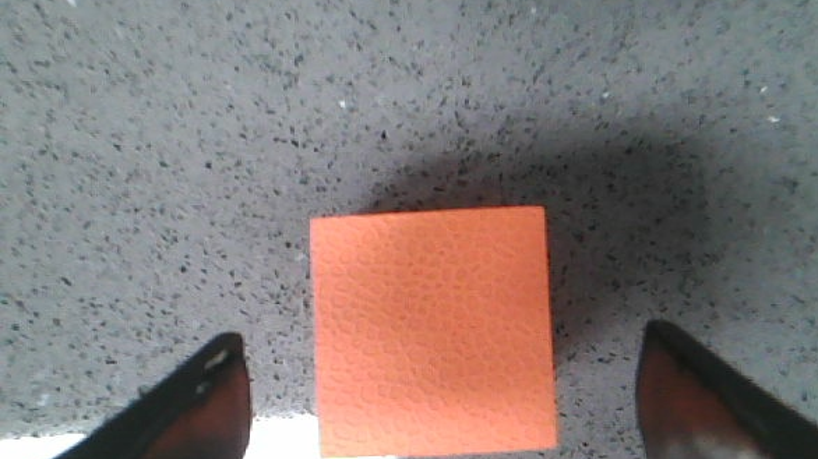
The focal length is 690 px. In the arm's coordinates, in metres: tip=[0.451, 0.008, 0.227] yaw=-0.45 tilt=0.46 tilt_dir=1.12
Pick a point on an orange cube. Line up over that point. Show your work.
Orange cube: at (433, 302)
Going straight down, the gripper lands at: (458, 342)
Error right in the picture ~ -0.006 m
Error up in the picture ~ 0.010 m
Picture right, in the arm's axes = (cos(yaw), sin(yaw)) = (cos(-0.45), sin(-0.45)) = (0.900, -0.435)
Picture up, in the arm's axes = (-sin(yaw), cos(yaw)) = (0.435, 0.900)
Move = error right * picture right + error up * picture up = -0.006 * (0.900, -0.435) + 0.010 * (0.435, 0.900) = (-0.001, 0.012) m
Target = tip + move = (0.451, 0.008) + (-0.001, 0.012) = (0.450, 0.020) m
Length of the move = sqrt((-0.001)**2 + 0.012**2) = 0.012 m
Lined up already (within 0.02 m)? 0.012 < 0.02, so yes
